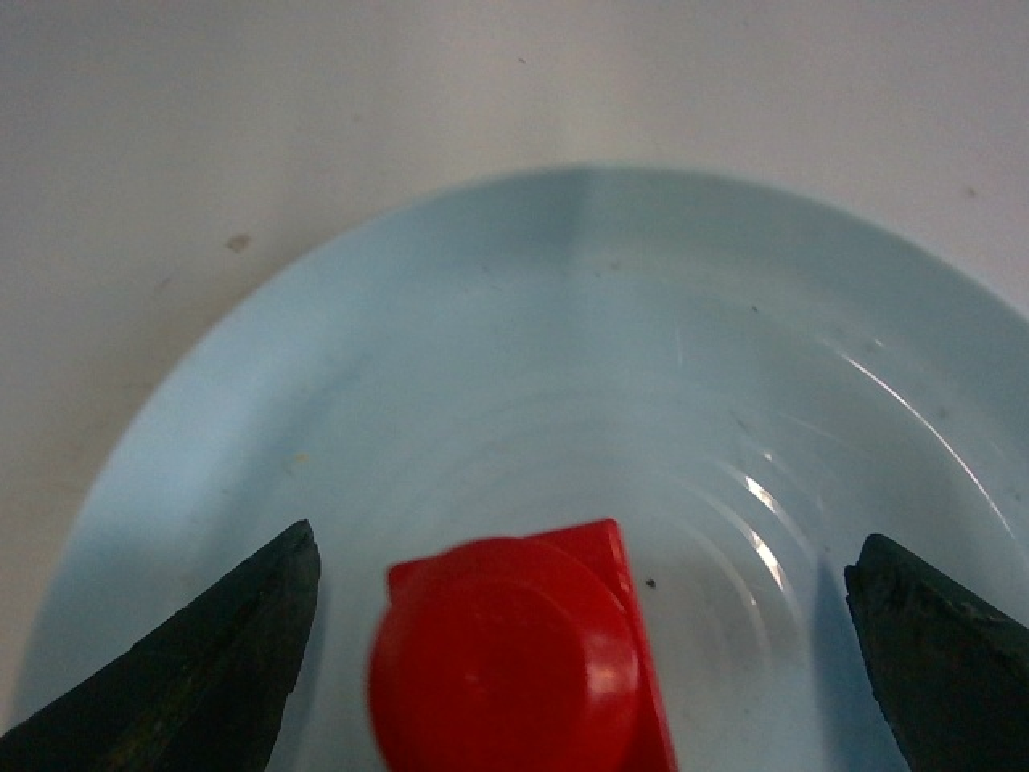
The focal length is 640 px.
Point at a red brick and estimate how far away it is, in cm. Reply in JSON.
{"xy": [515, 652], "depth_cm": 6.8}
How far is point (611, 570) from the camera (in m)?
0.087
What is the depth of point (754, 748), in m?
0.099
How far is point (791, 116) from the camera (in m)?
0.155
